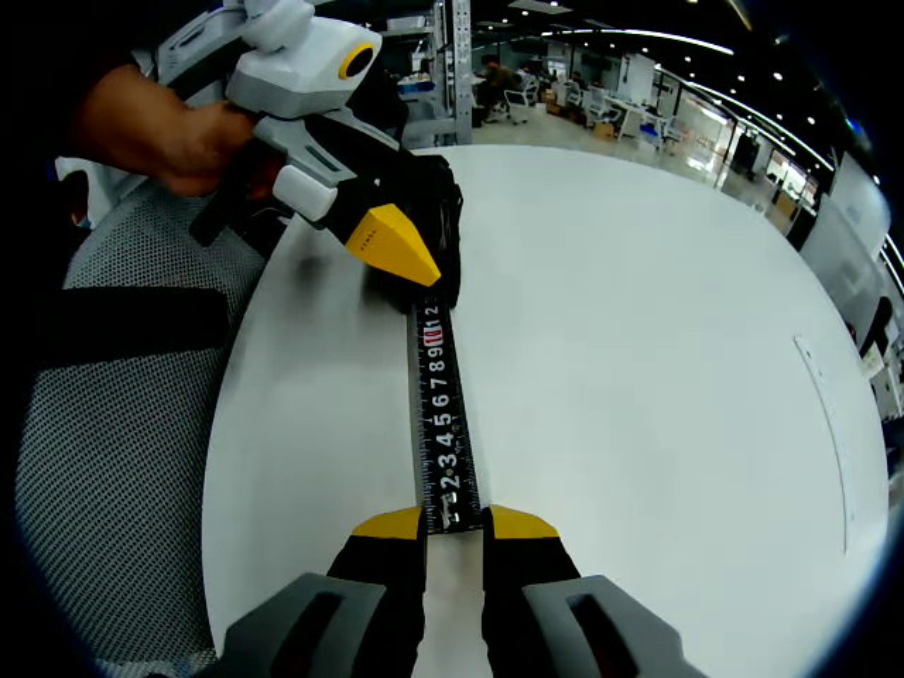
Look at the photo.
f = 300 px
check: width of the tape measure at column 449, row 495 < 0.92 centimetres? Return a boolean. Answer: false
